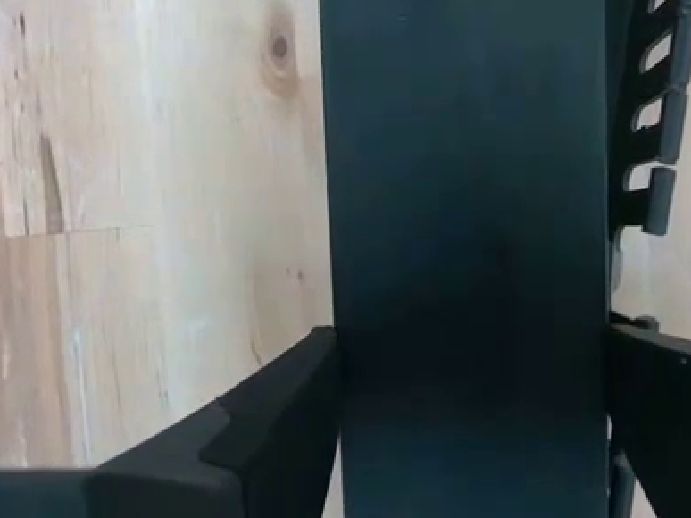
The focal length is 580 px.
distance camera to the black cover strip @ (468, 193) = 9.3 cm
camera depth of the spot at (525, 274) = 9.3 cm
camera-to-spot at (259, 406) distance = 7.2 cm
the black cover strip @ (468, 193) → the spot at (525, 274) length = 1.6 cm
the spot at (322, 479) depth from viewpoint = 8.5 cm
the spot at (49, 350) camera distance = 17.5 cm
the spot at (591, 88) distance from viewpoint = 8.7 cm
